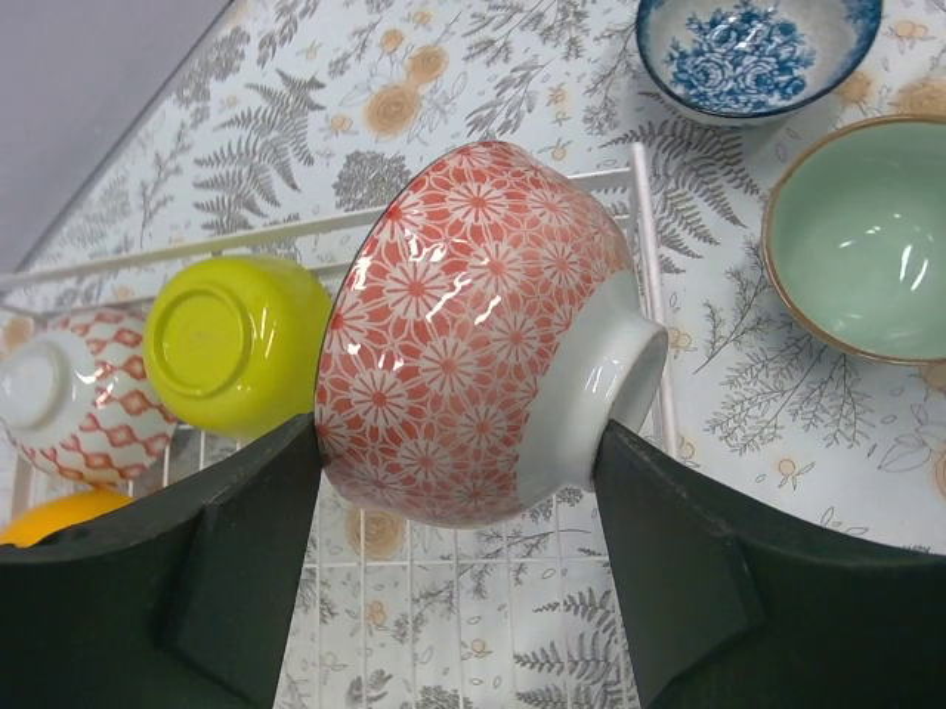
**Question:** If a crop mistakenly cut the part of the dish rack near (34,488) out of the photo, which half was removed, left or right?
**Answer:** left

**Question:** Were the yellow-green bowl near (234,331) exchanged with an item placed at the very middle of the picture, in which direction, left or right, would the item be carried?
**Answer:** left

